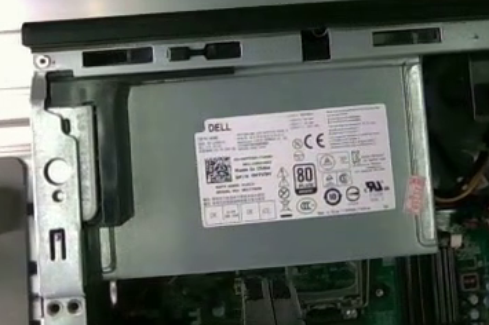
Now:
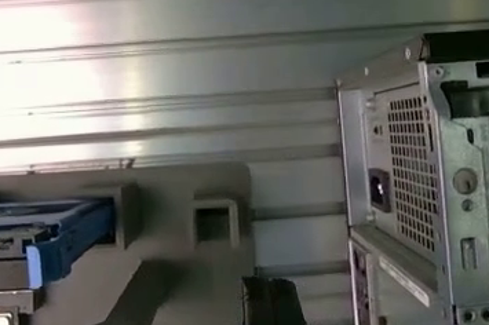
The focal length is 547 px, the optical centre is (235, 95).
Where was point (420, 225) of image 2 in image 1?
hidden
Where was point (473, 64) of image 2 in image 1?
[79, 53]
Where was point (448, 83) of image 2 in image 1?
[53, 72]
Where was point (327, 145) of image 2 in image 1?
hidden
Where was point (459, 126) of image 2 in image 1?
[54, 115]
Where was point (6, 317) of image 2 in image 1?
out of view
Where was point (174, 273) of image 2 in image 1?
out of view
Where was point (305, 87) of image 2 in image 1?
hidden
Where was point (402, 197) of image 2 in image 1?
hidden
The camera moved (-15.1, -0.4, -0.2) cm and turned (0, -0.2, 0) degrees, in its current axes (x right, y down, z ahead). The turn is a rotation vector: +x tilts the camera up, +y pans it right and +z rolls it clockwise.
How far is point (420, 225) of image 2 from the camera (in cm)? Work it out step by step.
Match in image 1: hidden, so can't triangulate
Depth ~ 26.8 cm
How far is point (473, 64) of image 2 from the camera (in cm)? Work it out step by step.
Match in image 1: (79, 53)
Lens distortion: small
Without the rotation = (79, 53) rotated by (0, 0.2, 0) degrees = (81, 53)
Parallax in x = 81 - 473 = -392 px
Pixels from centre = 81 - 235 = -154 px
Depth = (focal length * move right - pixels from centre * move ahead) / parallax = (547 * (-15.1) - (-154) * (-0.2)) / (-392) = (-8259.7 - 30.8) / (-392) = -8290.5 / (-392) = 21.1 cm
